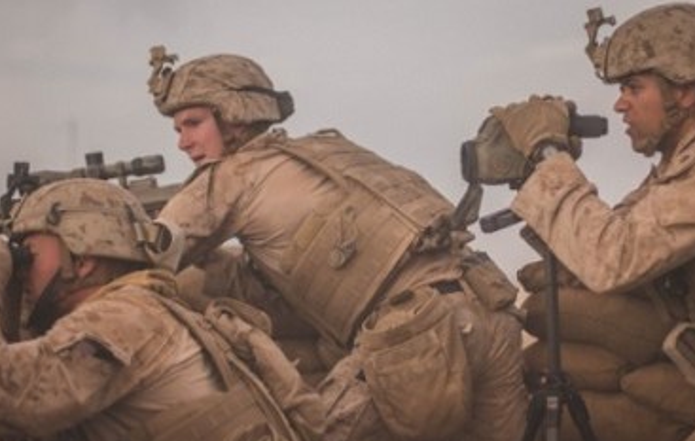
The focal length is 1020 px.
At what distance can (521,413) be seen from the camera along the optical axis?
4.75 meters

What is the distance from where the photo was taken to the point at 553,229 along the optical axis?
4.07m

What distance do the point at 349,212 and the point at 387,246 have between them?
26 cm

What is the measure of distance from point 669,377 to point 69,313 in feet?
8.42

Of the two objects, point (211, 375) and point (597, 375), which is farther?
point (597, 375)

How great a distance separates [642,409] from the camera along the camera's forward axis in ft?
14.8

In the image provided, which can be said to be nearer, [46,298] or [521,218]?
[46,298]

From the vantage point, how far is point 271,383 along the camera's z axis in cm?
356

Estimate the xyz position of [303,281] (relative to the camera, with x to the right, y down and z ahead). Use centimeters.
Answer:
(-21, 29, 491)

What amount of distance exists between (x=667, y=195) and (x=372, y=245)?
1.51 meters

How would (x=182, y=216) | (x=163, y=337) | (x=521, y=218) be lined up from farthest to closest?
(x=182, y=216) → (x=521, y=218) → (x=163, y=337)

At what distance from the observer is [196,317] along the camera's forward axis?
3.47 metres

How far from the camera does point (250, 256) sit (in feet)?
17.0

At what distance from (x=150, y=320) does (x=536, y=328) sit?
7.24 feet

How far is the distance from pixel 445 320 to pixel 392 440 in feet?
2.34

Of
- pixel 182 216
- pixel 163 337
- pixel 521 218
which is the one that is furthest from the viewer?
pixel 182 216

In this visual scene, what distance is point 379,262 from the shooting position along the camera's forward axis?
188 inches

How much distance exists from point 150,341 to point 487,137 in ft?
6.35

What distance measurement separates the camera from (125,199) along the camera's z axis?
366 cm

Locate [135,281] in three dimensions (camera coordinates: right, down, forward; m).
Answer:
(-0.71, 0.20, 3.40)

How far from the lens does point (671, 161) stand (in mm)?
3912

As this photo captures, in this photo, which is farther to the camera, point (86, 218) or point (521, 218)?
point (521, 218)

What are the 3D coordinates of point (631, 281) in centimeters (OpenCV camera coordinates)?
(107, 23, 382)
